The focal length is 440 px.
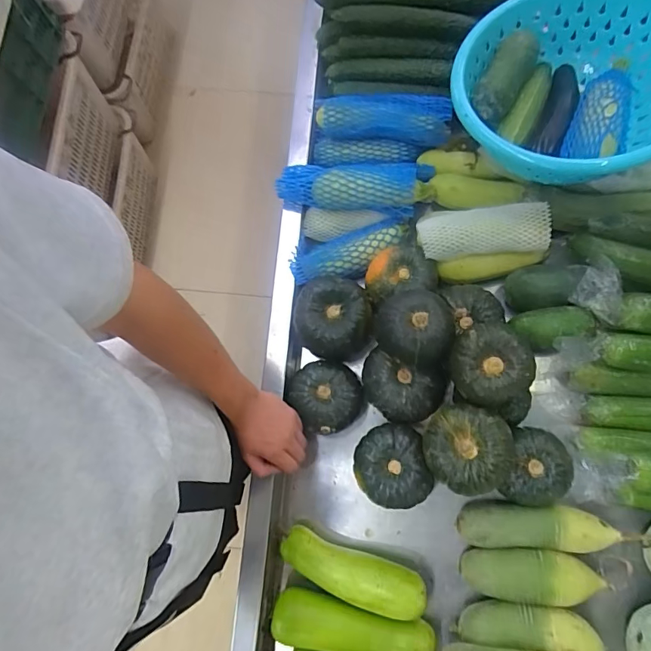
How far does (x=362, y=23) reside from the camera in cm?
69.2

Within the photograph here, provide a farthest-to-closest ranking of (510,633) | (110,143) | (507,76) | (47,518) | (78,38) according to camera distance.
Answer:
(110,143) → (78,38) → (507,76) → (510,633) → (47,518)

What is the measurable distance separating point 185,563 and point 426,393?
14.23 inches

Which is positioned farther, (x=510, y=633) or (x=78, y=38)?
(x=78, y=38)

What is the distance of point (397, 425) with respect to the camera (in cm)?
63.1

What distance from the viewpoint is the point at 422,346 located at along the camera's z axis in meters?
0.562

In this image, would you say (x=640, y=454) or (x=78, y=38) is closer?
(x=640, y=454)

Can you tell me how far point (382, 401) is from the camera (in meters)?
0.627

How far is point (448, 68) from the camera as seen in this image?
698 millimetres

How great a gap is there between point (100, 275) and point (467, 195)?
56.1 cm

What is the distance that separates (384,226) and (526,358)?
304 millimetres

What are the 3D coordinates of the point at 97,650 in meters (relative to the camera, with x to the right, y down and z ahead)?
(-0.182, 0.260, 0.359)

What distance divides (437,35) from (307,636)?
910 millimetres

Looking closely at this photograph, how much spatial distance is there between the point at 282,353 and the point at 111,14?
54.89 inches

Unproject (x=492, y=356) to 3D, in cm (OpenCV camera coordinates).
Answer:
(21.0, 3.9, 54.3)

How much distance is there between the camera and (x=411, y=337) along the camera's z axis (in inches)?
22.25

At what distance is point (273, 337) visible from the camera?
206.9cm

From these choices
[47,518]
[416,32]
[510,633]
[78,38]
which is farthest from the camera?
[78,38]

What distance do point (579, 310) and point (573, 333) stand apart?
0.038 metres

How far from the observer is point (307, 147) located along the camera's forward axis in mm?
770

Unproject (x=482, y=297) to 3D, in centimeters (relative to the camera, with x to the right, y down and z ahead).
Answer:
(22.8, -4.1, 62.6)

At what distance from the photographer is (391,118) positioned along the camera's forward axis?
68.8 centimetres

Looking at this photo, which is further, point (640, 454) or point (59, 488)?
point (640, 454)
